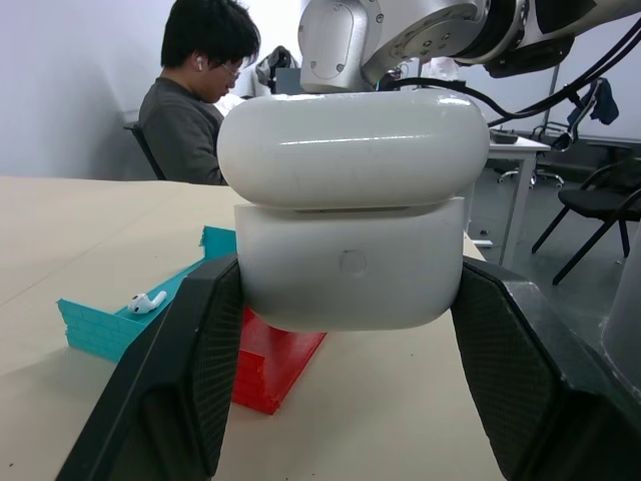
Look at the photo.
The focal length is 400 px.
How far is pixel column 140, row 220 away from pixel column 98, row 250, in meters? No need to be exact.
Around 0.11 meters.
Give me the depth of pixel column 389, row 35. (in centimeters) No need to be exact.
That's 26 centimeters.
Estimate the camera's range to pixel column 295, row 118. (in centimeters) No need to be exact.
I'd say 7 centimeters.
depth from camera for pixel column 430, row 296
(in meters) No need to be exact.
Approximately 0.08 meters.
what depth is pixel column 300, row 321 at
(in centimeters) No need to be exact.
I'd say 9 centimeters.
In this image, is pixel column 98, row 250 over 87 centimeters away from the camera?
no
